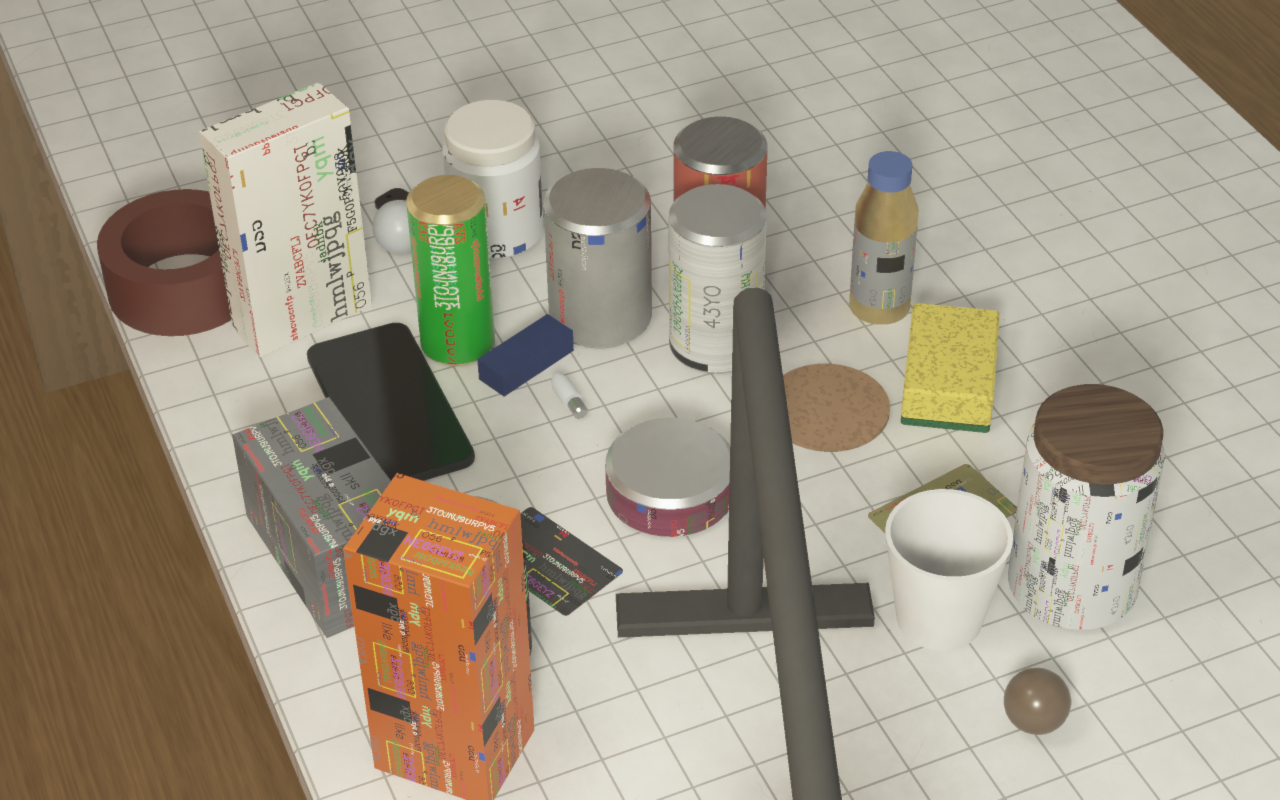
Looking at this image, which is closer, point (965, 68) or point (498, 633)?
point (498, 633)

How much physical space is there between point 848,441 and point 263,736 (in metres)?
0.916

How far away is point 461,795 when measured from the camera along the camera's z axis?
1.342 metres

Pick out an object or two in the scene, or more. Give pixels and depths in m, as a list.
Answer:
- jar (500, 168): 1.653 m
- coaster (834, 407): 1.582 m

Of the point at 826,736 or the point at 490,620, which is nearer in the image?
the point at 826,736

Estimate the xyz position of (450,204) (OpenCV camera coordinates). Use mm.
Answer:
(-127, -131, 1542)

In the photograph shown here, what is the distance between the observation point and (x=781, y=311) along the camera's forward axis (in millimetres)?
1664

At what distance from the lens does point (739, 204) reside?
155.8 centimetres

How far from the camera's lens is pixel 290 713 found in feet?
4.572

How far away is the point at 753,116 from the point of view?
184.0 centimetres

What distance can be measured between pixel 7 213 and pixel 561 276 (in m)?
1.064

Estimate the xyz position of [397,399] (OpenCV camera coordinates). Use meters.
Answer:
(-0.167, 0.000, 1.587)

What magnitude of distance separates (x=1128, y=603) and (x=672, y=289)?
0.379 m

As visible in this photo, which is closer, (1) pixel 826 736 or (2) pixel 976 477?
(1) pixel 826 736

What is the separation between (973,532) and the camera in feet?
4.683

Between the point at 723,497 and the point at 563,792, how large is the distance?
0.241 metres

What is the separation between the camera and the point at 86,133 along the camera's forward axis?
1.833 meters

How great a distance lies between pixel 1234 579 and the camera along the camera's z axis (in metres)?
1.466
